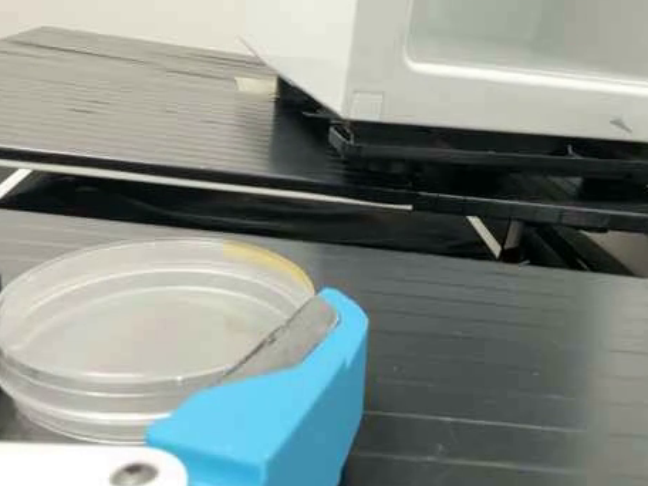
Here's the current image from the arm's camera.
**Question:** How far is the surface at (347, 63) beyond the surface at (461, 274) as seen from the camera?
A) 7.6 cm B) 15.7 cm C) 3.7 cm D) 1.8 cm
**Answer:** A)

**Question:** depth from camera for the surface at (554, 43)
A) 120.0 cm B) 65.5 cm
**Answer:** B)

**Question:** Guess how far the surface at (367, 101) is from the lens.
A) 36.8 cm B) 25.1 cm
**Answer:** A)

